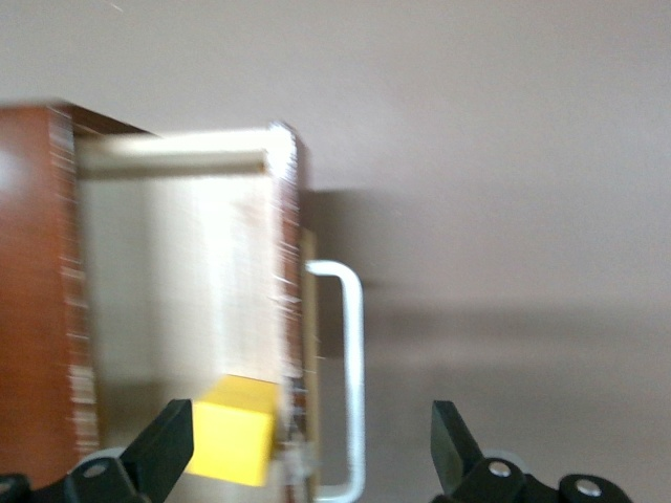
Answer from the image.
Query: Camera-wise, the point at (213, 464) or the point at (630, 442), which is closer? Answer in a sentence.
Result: The nearer one is the point at (213, 464).
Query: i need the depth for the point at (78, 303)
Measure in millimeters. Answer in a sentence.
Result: It's about 219 mm away.
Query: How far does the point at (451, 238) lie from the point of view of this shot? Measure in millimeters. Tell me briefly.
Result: Maybe 396 mm.
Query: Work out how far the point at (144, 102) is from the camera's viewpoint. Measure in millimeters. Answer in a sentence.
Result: The camera is 418 mm from the point at (144, 102).
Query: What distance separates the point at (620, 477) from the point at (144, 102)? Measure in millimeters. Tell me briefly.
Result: 611 mm or so.
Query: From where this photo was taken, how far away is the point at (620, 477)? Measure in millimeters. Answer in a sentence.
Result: It's about 399 mm away.
